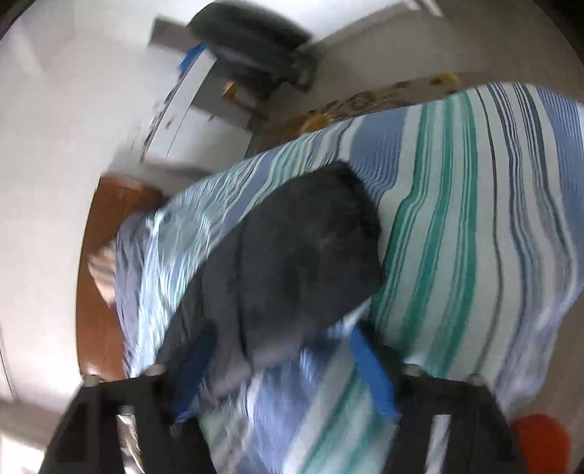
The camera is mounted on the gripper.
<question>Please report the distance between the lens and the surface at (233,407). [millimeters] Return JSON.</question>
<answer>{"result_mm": 187}</answer>
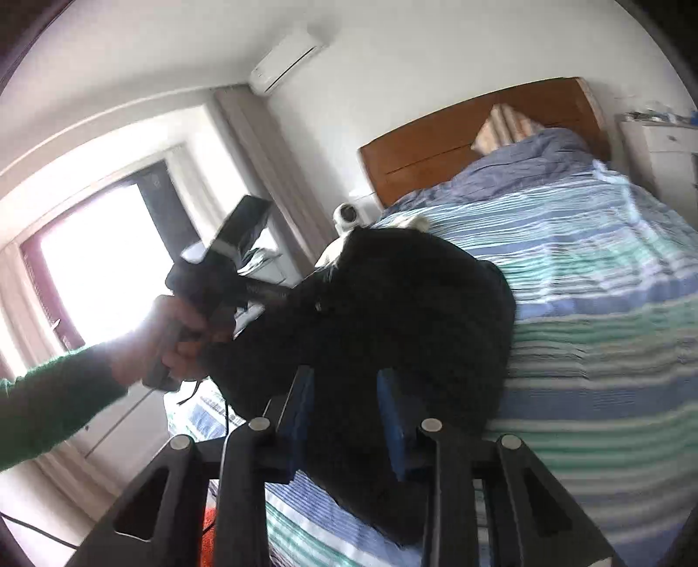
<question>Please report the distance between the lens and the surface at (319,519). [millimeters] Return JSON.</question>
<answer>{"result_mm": 228}</answer>
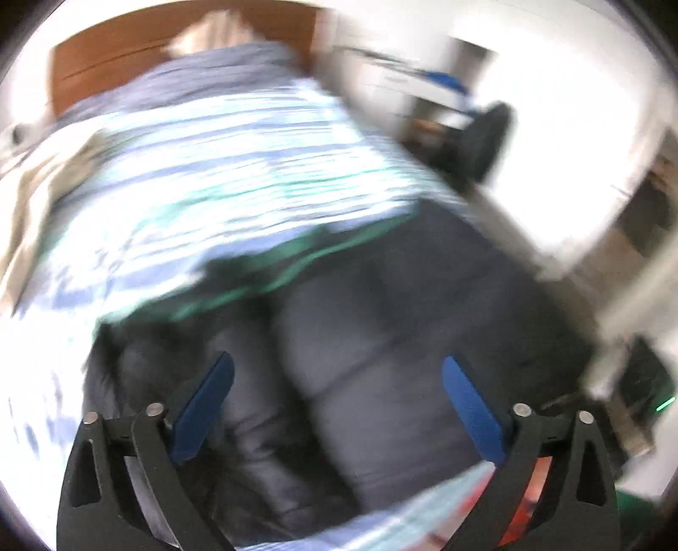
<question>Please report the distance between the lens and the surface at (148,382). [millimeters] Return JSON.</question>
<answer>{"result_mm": 218}</answer>
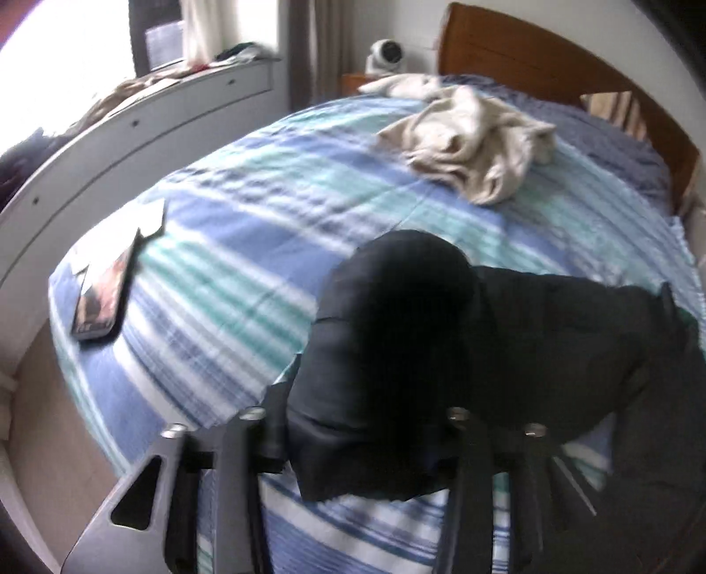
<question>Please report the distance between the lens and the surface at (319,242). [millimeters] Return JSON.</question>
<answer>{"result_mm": 268}</answer>
